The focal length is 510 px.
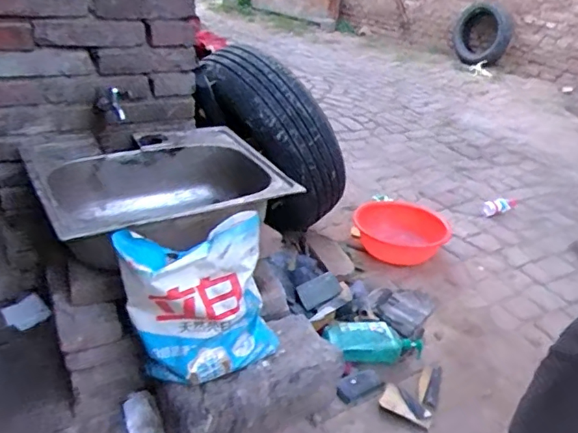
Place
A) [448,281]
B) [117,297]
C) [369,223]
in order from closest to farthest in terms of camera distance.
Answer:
[117,297], [448,281], [369,223]

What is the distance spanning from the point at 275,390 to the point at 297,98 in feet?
2.787

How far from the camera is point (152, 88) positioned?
1397 mm

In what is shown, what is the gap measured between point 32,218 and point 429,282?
51.06 inches

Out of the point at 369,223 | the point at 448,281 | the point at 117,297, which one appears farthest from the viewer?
the point at 369,223

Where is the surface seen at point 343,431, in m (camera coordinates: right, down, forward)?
(0.130, 0.516, 1.218)

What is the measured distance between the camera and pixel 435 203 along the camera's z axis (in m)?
2.338

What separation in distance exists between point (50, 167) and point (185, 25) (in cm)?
51.2

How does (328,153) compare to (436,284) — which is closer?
(328,153)

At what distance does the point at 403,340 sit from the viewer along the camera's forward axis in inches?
57.40

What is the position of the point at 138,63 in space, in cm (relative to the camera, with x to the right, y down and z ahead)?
(-39.0, -39.8, 135.8)

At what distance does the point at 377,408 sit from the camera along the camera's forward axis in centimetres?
127.7

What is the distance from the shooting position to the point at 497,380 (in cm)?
140.4

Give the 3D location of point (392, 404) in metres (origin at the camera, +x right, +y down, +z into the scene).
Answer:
(0.259, 0.472, 1.262)

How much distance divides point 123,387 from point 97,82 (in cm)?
75.5

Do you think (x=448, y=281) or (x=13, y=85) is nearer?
(x=13, y=85)

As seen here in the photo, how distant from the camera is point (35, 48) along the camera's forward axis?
1.253 meters

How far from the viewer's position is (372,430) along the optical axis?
4.030 ft

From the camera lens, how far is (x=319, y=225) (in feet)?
6.992

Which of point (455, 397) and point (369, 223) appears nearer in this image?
point (455, 397)

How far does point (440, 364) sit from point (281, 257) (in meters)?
0.593

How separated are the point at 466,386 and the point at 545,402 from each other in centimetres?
42.9

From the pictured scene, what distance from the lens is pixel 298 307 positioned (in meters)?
1.533
